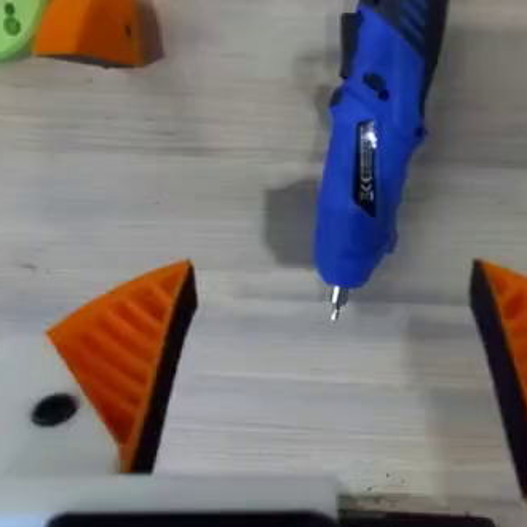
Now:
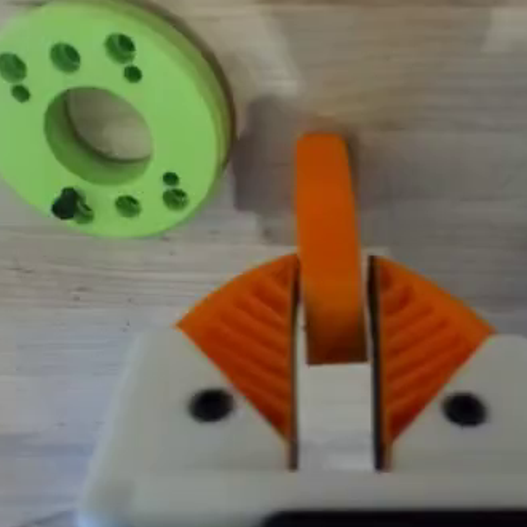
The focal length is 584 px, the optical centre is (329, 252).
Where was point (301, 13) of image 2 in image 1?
out of view
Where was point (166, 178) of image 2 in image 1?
[6, 7]
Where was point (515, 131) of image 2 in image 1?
[254, 1]
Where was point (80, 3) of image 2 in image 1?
out of view
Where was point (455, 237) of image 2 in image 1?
[226, 89]
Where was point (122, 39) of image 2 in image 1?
out of view
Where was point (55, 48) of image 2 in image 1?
out of view
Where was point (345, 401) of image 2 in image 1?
[157, 258]
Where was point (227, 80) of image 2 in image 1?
out of view
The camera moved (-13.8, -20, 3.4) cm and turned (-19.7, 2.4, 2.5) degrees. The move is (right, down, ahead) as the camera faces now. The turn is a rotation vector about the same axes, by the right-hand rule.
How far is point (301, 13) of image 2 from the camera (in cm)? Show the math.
Match in image 1: out of view, so can't triangulate
Estimated depth ≈ 20.5 cm
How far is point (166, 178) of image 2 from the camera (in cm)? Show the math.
Match in image 1: (6, 7)
Lens distortion: small
Without the rotation = (6, 7) rotated by (19.7, -2.4, -2.5) degrees = (-132, -274)
Disparity in y = -274 − 178 = -452 px
Pixels from centre = -274 − 252 = -526 px
Depth = (focal length × move down − pixels from centre × move ahead) / disparity = (584 × (-20) − (-526) × 3.4) / (-452) = (-11680 − (-1788.4)) / (-452) = -9891.6 / (-452) = 21.9 cm
